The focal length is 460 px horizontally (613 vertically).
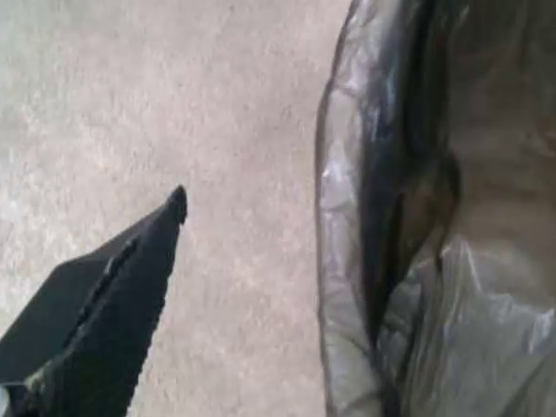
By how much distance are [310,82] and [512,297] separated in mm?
228

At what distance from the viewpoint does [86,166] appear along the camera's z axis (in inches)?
16.43

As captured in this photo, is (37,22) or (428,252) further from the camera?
(37,22)

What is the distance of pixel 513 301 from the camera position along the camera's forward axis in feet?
1.166

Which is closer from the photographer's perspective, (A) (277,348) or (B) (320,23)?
(A) (277,348)

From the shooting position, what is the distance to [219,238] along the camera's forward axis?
1.281 ft

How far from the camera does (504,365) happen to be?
0.341 meters

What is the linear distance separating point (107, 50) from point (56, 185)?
0.108 m

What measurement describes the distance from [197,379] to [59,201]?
6.53 inches

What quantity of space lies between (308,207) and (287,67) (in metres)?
0.113

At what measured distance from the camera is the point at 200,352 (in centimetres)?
36.2

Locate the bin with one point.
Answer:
(540, 127)

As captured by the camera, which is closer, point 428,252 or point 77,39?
point 428,252

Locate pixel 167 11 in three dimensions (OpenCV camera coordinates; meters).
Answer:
(-0.107, -0.145, 0.466)

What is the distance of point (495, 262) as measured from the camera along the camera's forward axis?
0.365 meters

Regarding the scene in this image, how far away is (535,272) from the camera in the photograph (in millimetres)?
359

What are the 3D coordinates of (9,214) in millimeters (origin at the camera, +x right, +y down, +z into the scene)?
(-218, 3, 407)

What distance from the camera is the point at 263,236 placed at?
389mm
